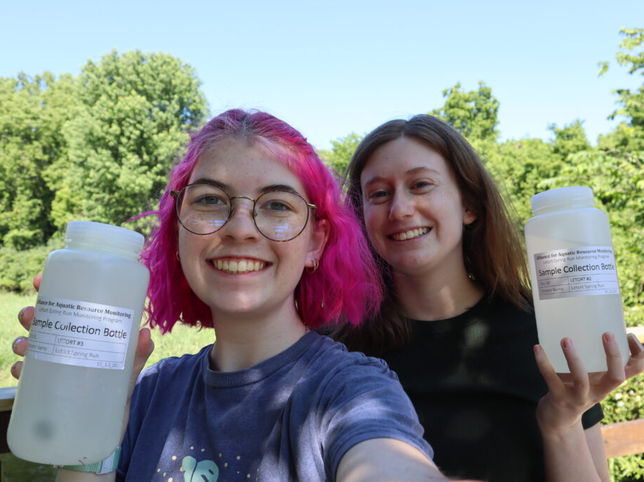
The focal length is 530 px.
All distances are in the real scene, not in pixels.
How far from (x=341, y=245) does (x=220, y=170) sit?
0.44 meters

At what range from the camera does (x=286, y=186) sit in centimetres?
141

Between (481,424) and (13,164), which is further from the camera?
(13,164)

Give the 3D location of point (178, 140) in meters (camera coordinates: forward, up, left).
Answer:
(27.84, 5.24, 7.48)

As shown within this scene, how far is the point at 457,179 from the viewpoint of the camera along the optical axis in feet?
7.13

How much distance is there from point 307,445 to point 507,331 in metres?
1.10

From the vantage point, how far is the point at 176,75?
2925 centimetres

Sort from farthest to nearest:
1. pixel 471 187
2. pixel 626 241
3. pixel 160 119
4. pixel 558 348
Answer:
pixel 160 119, pixel 626 241, pixel 471 187, pixel 558 348

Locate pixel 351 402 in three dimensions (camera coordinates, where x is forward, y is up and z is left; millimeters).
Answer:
(1145, -348, -64)

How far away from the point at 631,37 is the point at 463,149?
624cm

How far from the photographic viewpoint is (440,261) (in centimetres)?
205

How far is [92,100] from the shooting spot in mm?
29407

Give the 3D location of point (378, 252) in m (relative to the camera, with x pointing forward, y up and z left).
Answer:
(2.14, -0.05, -0.23)

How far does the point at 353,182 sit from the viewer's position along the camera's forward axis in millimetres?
2304

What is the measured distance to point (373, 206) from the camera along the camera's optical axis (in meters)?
2.12

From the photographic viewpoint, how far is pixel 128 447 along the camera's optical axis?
57.4 inches

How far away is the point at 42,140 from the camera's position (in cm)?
3269

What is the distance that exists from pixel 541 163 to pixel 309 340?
24.1 m

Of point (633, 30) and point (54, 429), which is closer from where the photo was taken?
point (54, 429)

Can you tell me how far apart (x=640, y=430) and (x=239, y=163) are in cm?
284

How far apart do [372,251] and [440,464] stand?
0.85 meters

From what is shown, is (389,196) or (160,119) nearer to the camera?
(389,196)

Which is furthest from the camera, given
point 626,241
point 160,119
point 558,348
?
point 160,119
